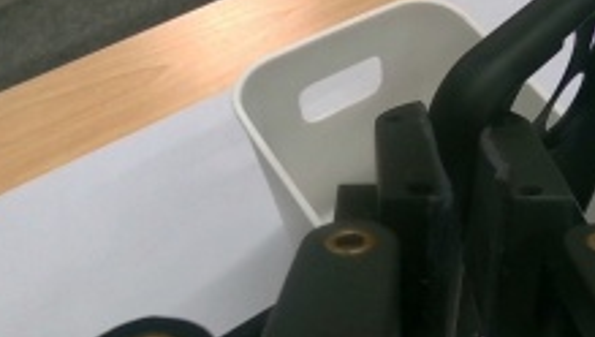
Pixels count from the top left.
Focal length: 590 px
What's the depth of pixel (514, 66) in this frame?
Roughly 10.4 centimeters.

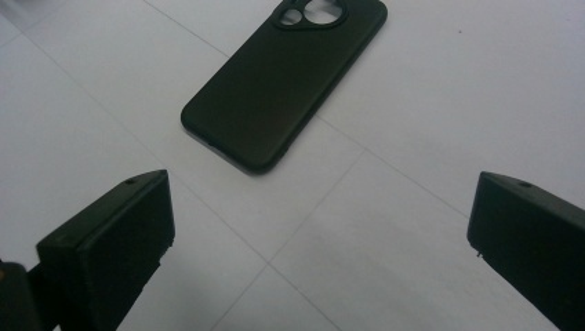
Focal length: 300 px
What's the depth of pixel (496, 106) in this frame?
Roughly 19.2 centimeters.

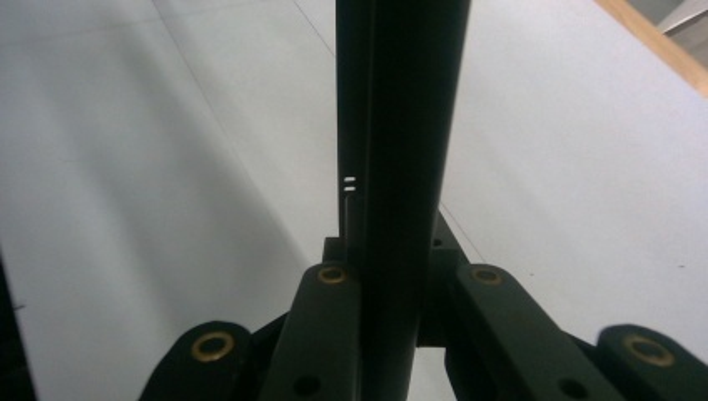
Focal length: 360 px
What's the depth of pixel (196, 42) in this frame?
Roughly 23.2 centimeters.

